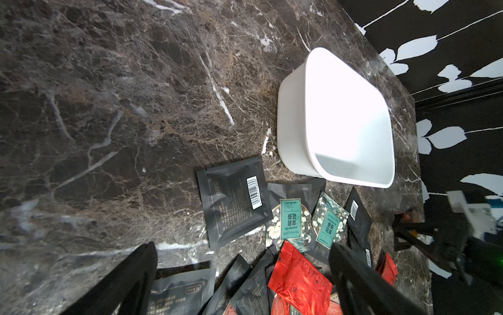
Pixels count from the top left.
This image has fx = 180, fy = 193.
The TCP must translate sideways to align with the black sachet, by 0.015 m left.
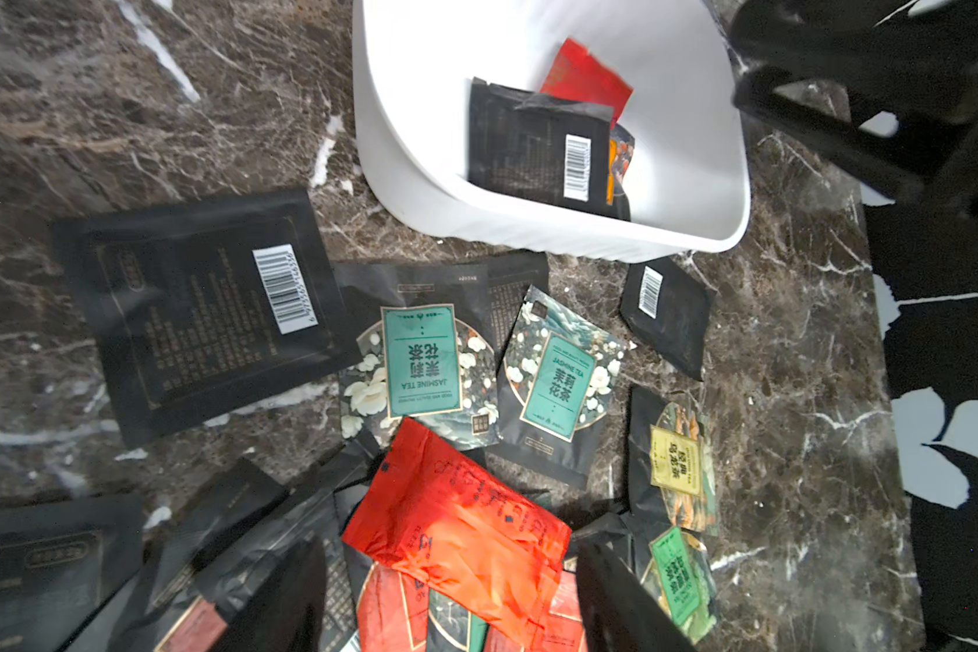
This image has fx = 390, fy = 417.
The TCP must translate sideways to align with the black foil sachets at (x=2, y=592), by 0.137 m left.
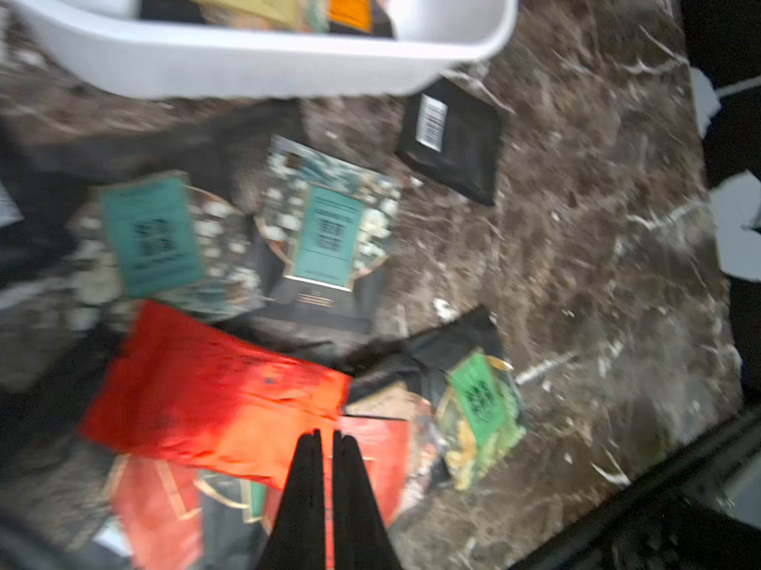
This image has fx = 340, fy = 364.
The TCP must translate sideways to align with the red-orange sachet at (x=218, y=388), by 0.051 m left.
